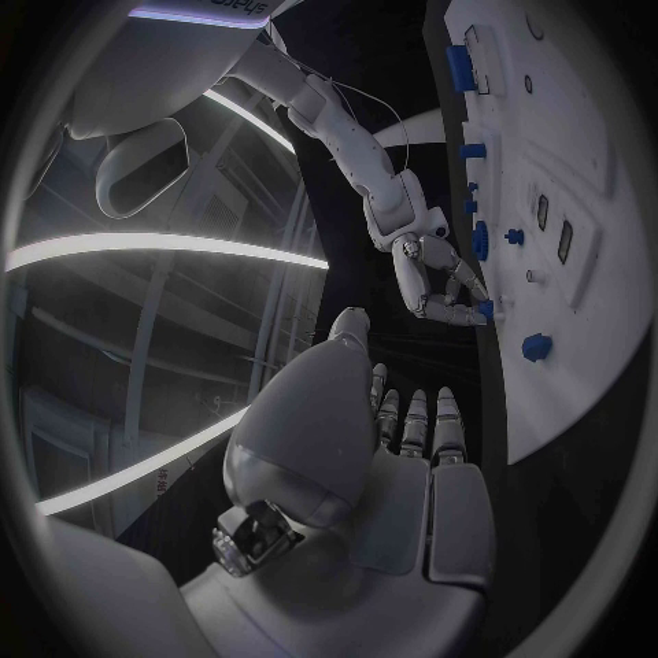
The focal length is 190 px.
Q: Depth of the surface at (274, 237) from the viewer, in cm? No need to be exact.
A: 257 cm
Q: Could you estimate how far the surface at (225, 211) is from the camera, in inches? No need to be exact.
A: 77 in
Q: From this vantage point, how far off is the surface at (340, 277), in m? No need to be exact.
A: 1.78 m
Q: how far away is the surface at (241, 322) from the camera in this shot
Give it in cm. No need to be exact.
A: 223 cm
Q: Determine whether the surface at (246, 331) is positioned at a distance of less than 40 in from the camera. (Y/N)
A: N
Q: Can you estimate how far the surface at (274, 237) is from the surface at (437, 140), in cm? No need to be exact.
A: 231 cm
